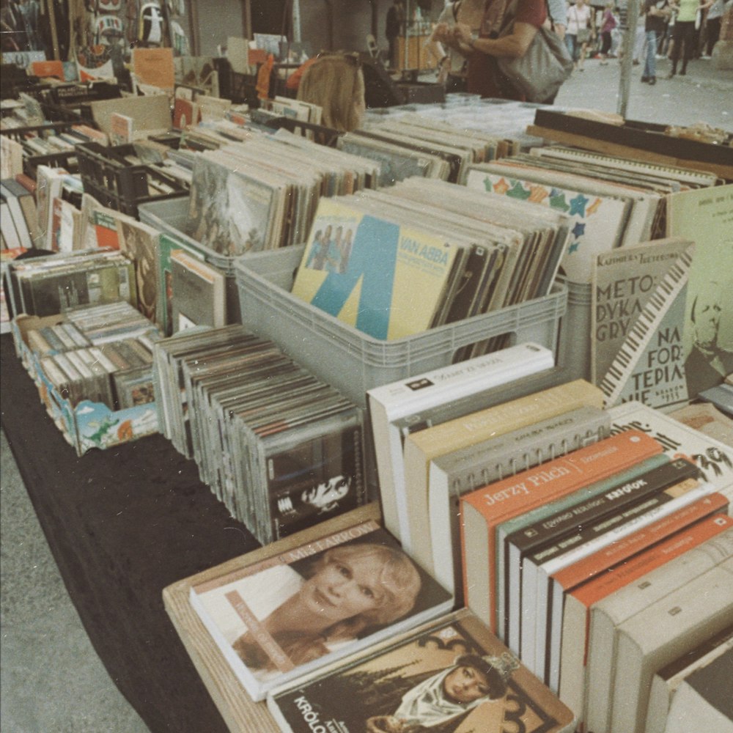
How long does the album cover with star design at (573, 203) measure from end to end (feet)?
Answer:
1.0 feet
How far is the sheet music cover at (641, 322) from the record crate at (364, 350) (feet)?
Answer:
1.8 feet
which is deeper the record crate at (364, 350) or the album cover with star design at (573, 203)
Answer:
the album cover with star design
